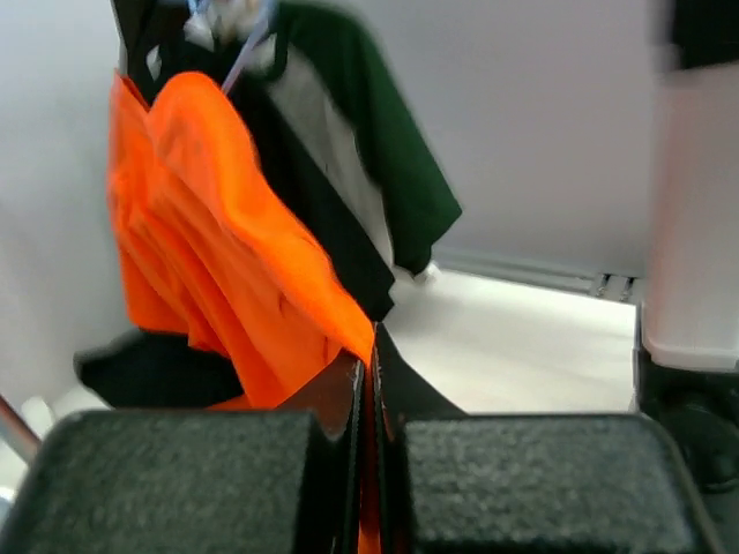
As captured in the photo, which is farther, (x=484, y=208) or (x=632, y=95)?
(x=484, y=208)

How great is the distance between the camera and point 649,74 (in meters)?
0.506

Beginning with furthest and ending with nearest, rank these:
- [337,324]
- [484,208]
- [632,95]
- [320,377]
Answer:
[484,208] > [632,95] > [337,324] > [320,377]

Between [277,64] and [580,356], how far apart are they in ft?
1.710

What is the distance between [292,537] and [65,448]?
0.060 feet

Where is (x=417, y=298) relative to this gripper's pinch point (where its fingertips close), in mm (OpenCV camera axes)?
(66, 8, 513)

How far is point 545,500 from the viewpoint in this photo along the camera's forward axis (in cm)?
3.1

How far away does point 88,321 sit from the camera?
702mm

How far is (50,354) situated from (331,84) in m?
0.568

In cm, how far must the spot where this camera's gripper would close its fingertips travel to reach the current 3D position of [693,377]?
26.7

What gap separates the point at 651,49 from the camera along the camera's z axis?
1.608 feet

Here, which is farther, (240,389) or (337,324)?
(240,389)

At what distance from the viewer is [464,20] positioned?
0.581 m

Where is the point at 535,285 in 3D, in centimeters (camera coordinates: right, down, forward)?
(23.3, 0.7, 64.9)

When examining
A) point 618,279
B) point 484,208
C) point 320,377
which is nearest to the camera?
point 320,377

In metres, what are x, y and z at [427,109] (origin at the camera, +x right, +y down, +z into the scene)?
(0.083, -0.261, 0.684)

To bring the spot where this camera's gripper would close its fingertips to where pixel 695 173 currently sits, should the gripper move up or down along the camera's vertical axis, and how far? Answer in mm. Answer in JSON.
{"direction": "up", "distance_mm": 73}

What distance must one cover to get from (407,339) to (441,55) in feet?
1.298

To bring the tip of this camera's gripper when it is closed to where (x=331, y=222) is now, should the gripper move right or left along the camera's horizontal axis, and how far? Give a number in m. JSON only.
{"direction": "left", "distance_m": 0.038}

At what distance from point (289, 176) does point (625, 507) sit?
0.419 meters

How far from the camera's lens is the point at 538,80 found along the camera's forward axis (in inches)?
22.55

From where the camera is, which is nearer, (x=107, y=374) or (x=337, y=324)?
(x=337, y=324)

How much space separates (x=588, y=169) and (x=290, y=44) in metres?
0.418

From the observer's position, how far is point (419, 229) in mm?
519

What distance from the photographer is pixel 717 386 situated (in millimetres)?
294

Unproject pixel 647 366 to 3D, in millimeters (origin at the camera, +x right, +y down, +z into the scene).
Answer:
(193, 61, 316)

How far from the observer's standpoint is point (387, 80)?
17.99 inches
